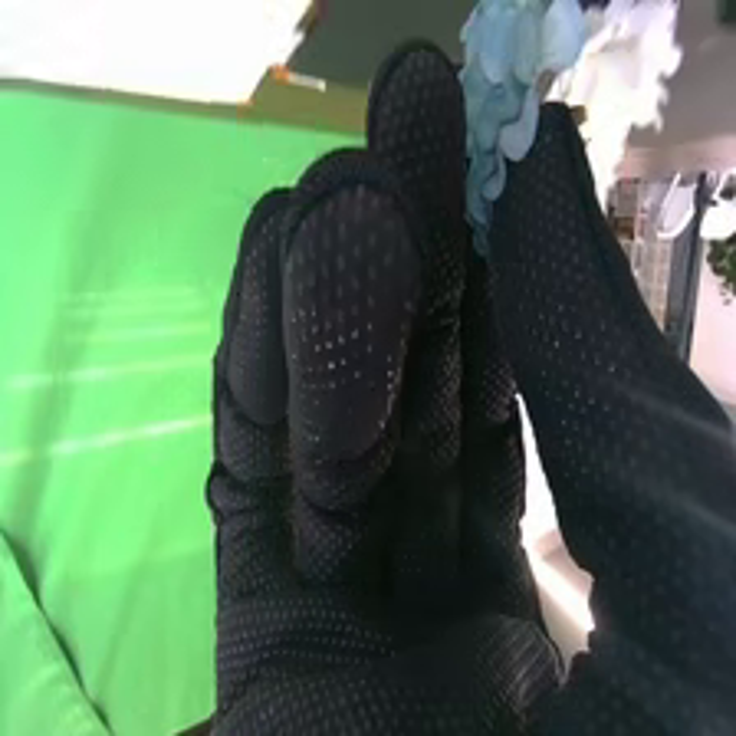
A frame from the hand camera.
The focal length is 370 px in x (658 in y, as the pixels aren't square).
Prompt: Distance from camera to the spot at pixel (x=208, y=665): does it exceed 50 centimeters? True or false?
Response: true

